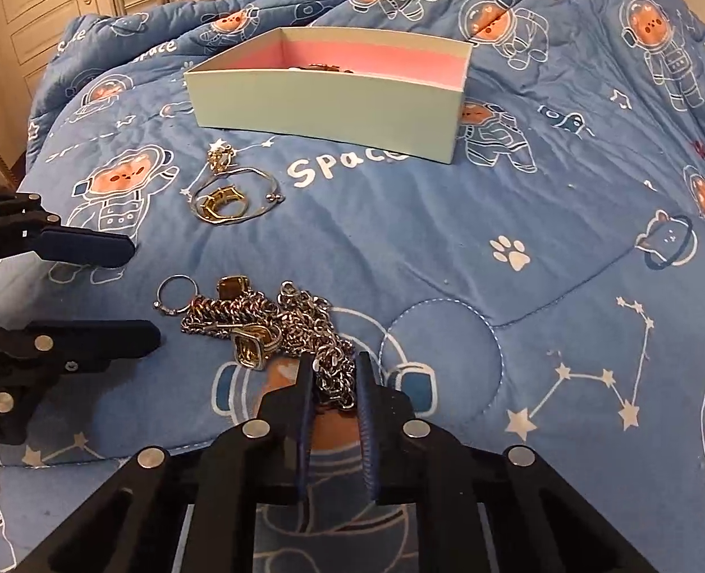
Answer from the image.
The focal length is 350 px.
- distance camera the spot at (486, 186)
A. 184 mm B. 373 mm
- A. 184 mm
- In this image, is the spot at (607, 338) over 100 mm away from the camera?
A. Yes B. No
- A. Yes
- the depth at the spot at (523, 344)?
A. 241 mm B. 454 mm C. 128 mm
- C. 128 mm
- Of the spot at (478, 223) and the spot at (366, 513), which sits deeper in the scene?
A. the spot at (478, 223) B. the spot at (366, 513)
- A. the spot at (478, 223)
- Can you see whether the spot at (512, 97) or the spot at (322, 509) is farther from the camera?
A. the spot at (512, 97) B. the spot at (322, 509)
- A. the spot at (512, 97)
